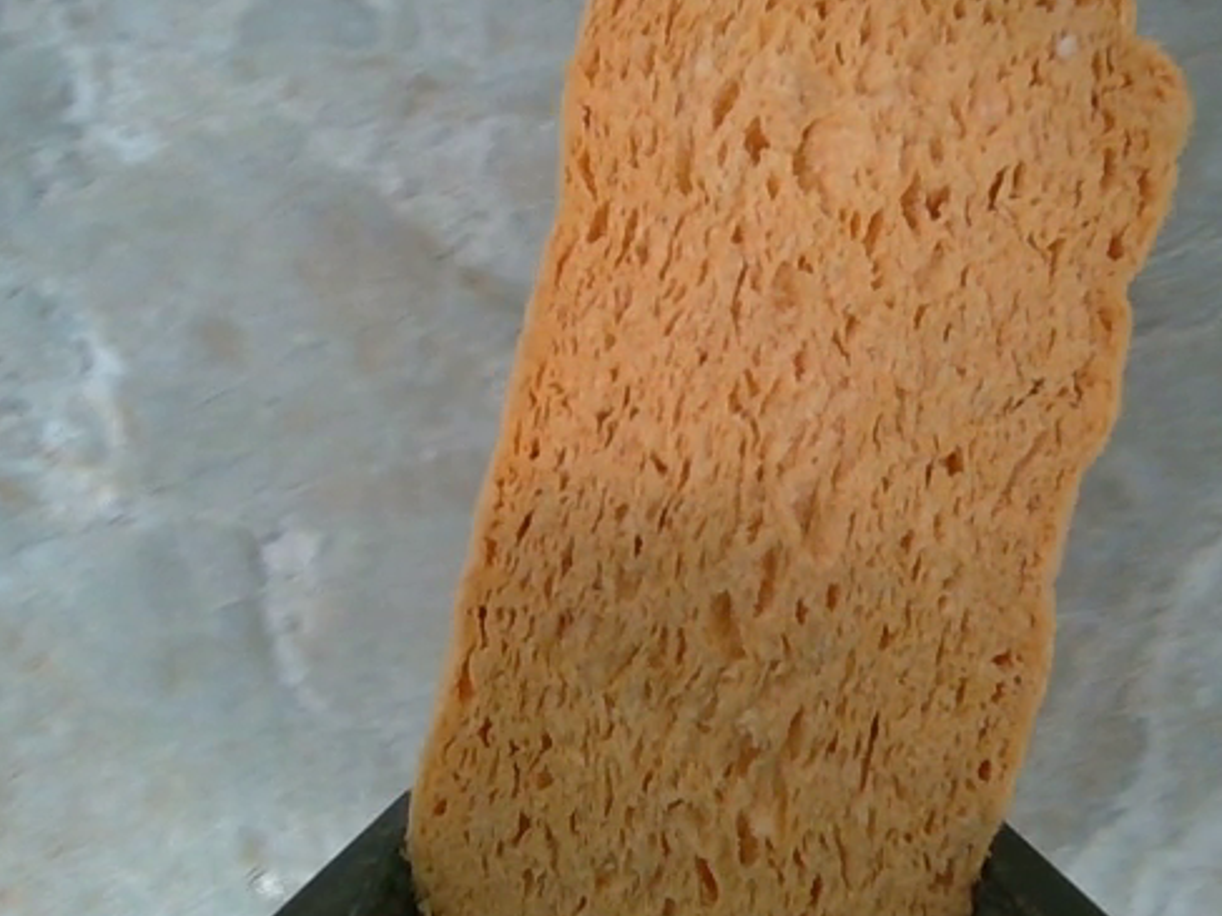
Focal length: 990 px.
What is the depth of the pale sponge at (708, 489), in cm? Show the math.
Real size ≈ 4.2 cm
Endpoints: (497, 444), (1056, 565)
Size in the image = √((1056 − 497)² + (565 − 444)²) = 572 px
Depth = focal length × real size ÷ size in the image = 990 × 4.2 ÷ 572 = 7.3 cm
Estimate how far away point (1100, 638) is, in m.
0.140
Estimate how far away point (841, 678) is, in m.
0.070
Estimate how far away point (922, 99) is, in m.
0.069
